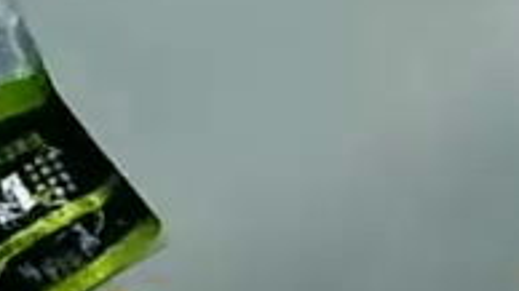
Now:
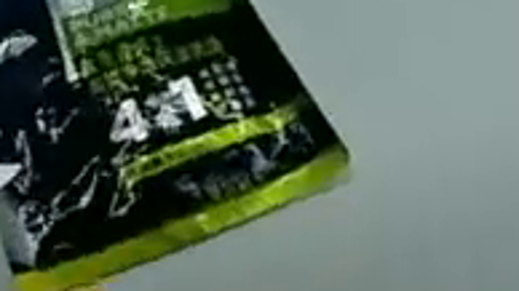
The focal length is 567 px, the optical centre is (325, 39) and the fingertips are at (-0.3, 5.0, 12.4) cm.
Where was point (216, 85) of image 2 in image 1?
[40, 176]
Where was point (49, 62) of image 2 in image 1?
out of view
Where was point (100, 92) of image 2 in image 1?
out of view
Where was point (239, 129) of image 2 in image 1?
[64, 213]
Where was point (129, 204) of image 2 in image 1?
out of view
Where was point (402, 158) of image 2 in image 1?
[212, 209]
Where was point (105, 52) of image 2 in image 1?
out of view
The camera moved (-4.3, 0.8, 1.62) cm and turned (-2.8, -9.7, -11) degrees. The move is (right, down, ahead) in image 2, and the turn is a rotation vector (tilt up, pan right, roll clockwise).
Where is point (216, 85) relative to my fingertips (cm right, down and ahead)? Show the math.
In image 1: (40, 176)
Lens distortion: too large to triangulate
Depth ≈ 19.1 cm
Right of the camera = (x − centre x) × depth / focal length = (216 − 325) × 19.1 / 567 = -3.7 cm
Down from the camera = (y − centre y) × depth / focal length = (85 − 39) × 19.1 / 567 = 1.5 cm
Offset = (right, down, depth) − fingertips = (-3.7, 1.5, 19.1) − (-0.3, 5.0, 12.4) = (-3.4, -3.5, 6.7) cm
Between the fingers? no
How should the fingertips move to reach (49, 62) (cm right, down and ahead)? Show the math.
In image 1: out of view, so can't triangulate
Depth ≈ 18.6 cm
Right of the camera ≈ -9.9 cm
Down from the camera ≈ 0.8 cm
Offset = (right, down, depth) − fingertips = (-9.9, 0.8, 18.6) − (-0.3, 5.0, 12.4) = (-9.6, -4.2, 6.2) cm
Between the fingers? no
